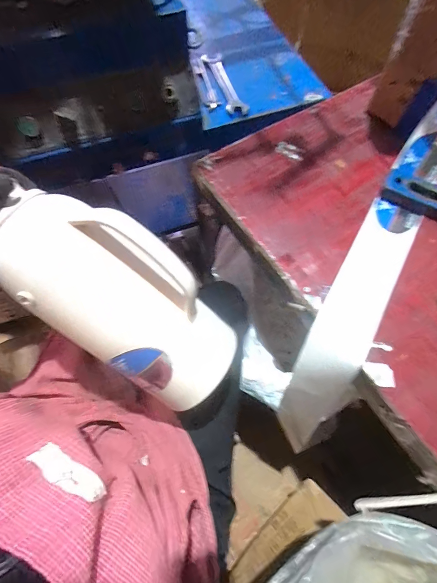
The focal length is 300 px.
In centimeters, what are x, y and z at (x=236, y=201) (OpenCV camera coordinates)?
(2.9, -14.7, 48.6)

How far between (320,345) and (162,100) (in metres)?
0.490

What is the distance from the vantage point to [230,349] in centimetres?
37.9

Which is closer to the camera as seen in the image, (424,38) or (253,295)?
(424,38)

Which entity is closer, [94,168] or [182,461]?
[182,461]

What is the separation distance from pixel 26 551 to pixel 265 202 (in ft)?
1.530

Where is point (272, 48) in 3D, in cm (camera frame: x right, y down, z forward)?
(11.9, -53.4, 65.6)

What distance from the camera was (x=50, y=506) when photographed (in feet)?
0.654

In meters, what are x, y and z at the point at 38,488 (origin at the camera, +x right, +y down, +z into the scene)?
(-0.126, 0.138, 0.208)

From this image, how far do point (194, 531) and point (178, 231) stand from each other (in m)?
0.980

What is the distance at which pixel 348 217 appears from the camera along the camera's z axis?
18.53 inches

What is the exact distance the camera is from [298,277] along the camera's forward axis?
1.412ft

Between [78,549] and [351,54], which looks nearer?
[78,549]

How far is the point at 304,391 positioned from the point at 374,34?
1351 millimetres

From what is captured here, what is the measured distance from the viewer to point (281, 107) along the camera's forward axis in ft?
1.942

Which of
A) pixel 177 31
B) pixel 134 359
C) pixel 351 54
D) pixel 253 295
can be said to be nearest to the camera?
pixel 134 359

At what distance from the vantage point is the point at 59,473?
0.224m

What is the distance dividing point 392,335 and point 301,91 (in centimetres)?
52.9

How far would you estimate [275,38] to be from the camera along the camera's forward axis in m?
0.668

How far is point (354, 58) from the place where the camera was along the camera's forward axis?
1175 millimetres

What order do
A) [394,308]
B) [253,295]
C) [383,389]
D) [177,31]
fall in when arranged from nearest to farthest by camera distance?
[383,389]
[394,308]
[177,31]
[253,295]

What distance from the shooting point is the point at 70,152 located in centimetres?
52.6

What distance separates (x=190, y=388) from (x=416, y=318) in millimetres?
315
